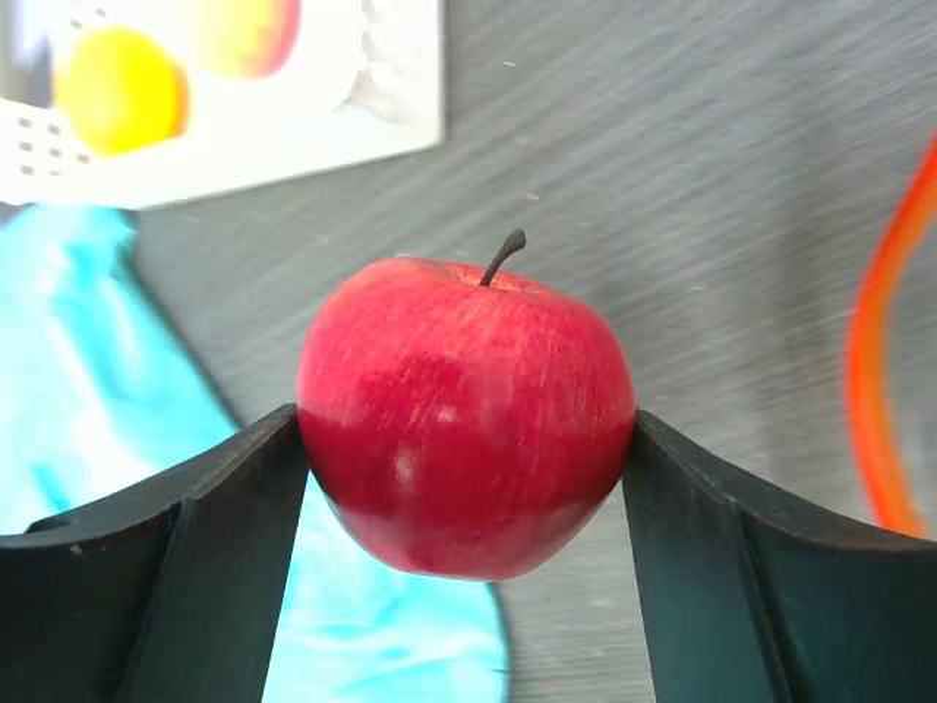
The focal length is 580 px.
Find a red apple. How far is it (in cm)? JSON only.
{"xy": [466, 403], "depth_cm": 10.4}
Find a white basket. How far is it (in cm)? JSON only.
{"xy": [369, 54], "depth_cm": 22.1}
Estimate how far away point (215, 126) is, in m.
0.365
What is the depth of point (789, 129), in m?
0.206
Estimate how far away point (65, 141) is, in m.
0.372
